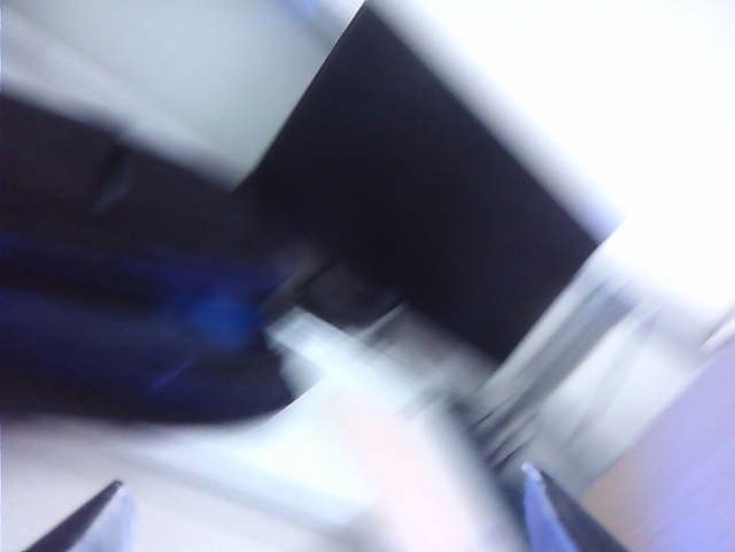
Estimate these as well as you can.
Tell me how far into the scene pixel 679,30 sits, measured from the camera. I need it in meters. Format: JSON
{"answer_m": 0.879}
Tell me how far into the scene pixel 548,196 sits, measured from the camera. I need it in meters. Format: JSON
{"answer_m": 0.793}
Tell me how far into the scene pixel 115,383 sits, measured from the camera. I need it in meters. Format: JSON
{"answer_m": 0.333}
